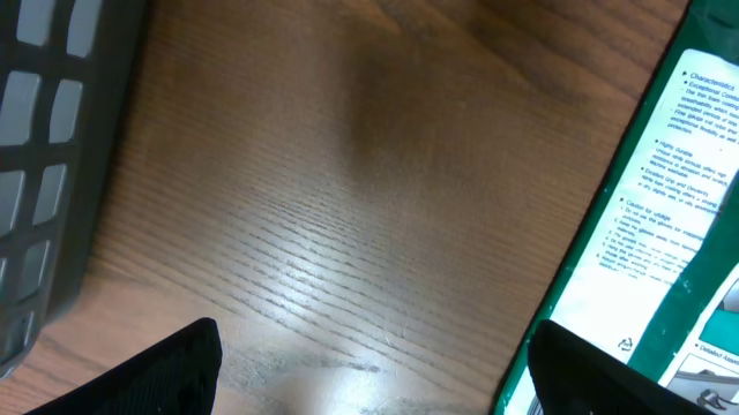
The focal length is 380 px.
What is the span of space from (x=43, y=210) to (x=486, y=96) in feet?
0.701

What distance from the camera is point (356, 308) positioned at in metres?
0.220

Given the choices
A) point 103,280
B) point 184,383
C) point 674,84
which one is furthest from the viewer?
point 103,280

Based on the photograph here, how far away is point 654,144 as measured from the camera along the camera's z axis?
191mm

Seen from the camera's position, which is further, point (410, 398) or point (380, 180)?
point (410, 398)

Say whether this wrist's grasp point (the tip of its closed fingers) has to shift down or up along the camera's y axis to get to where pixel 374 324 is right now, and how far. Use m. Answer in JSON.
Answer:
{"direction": "down", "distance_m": 0.035}

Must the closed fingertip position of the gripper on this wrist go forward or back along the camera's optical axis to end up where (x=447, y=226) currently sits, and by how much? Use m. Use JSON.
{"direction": "forward", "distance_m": 0.115}

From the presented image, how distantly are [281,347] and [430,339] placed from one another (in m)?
0.089

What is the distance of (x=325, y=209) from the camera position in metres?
0.210

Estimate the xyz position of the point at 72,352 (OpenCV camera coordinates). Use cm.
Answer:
(-18.6, 9.0, 23.0)

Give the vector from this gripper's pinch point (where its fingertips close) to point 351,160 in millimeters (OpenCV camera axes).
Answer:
(-10, -59, 110)

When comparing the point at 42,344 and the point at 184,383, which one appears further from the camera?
the point at 42,344

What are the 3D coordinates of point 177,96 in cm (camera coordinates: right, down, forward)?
(-10.6, -6.0, 20.2)

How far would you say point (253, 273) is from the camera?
218mm

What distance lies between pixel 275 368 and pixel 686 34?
0.288 metres

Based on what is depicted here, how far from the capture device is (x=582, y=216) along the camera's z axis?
0.207m

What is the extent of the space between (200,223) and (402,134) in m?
0.125

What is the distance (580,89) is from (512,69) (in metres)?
0.038

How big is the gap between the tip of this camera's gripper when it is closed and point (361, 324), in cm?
13.1

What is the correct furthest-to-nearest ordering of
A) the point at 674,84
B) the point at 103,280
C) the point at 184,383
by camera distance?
the point at 103,280 → the point at 674,84 → the point at 184,383

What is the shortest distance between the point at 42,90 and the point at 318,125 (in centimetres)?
11.3

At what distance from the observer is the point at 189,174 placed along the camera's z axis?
20.9cm

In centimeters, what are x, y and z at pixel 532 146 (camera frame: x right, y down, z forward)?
(8.6, -3.3, 20.2)

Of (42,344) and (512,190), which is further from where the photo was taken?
(42,344)

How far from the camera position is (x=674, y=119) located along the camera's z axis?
18.8 centimetres

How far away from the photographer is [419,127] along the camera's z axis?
0.660 ft

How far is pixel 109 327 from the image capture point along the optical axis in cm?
22.6
